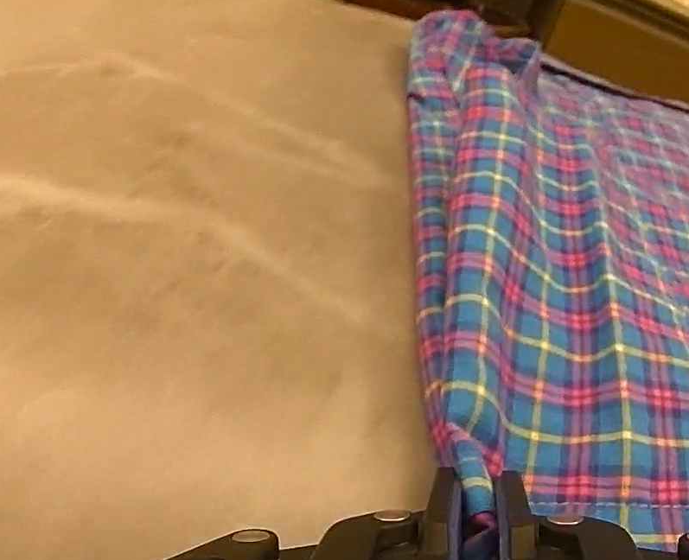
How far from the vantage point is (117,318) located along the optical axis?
0.683 feet

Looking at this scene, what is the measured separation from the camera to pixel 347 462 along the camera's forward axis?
0.186 meters

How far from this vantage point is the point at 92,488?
0.165 metres

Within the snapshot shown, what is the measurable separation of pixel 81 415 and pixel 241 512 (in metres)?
0.058

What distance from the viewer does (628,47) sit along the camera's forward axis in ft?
4.439

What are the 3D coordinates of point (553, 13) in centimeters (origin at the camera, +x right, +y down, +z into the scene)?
(45.1, -63.1, 137.4)

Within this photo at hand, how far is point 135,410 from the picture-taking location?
0.185 m

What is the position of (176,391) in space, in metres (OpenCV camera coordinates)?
(-0.051, 0.032, 0.192)

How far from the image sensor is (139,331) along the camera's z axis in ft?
0.674

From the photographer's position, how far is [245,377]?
0.201 meters

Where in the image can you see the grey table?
(79, 219)

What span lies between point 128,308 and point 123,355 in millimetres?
19

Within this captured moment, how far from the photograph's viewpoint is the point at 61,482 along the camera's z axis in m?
0.165
